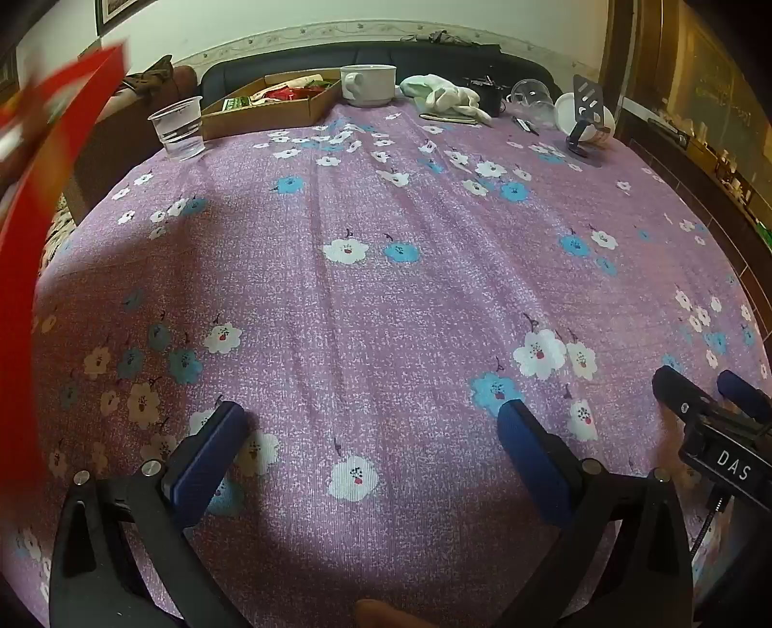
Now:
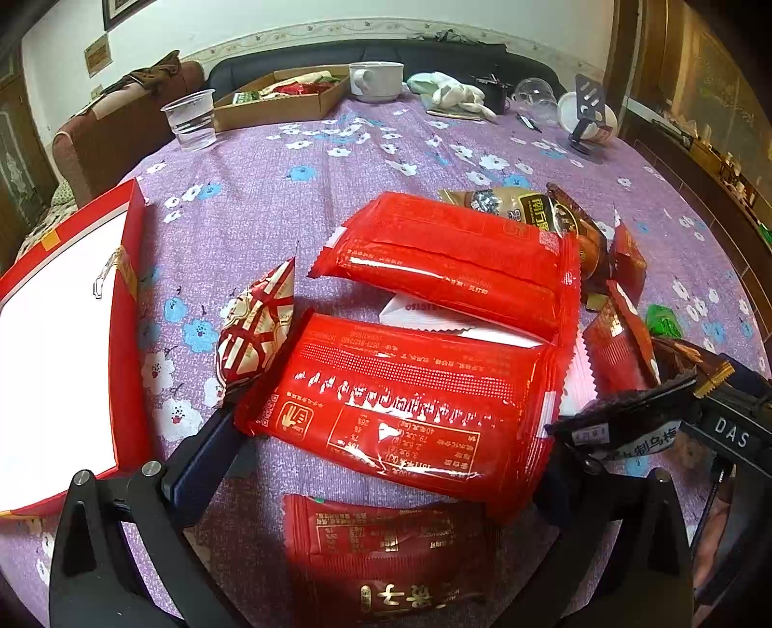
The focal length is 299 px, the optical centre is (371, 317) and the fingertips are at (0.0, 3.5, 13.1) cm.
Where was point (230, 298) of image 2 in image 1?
[214, 325]
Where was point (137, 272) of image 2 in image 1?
[121, 294]
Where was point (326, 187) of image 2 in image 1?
[314, 200]
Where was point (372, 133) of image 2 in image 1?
[363, 140]
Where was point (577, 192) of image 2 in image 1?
[577, 199]
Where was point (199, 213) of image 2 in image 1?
[183, 230]
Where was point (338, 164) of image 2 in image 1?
[327, 175]
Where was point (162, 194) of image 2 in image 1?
[147, 208]
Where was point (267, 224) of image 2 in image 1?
[252, 242]
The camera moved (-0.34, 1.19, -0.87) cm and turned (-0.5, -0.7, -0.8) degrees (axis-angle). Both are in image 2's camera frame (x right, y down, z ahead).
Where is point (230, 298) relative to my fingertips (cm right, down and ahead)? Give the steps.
Same point in image 1: (214, 325)
Lens distortion: too large to triangulate
Depth: about 14.5 cm
Right of the camera: about -7.4 cm
Down from the camera: about -1.0 cm
Offset = (right, down, depth) - fingertips = (-7.4, -1.0, 14.5) - (0.0, 3.5, 13.1) = (-7.4, -4.5, 1.4) cm
Between the fingers? no
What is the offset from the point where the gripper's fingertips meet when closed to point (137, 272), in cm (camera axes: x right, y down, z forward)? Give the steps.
Same point in image 1: (121, 294)
Lens distortion: too large to triangulate
Depth: about 15.6 cm
Right of the camera: about -15.9 cm
Down from the camera: about -3.0 cm
Offset = (right, down, depth) - fingertips = (-15.9, -3.0, 15.6) - (0.0, 3.5, 13.1) = (-15.9, -6.5, 2.5) cm
Between the fingers? no
